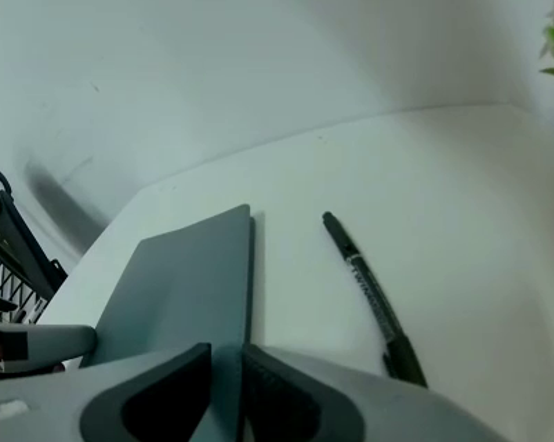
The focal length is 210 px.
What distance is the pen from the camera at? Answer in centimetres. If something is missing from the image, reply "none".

11.7 cm

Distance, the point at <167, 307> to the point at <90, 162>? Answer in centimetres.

58.8 cm

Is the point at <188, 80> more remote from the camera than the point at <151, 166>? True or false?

false

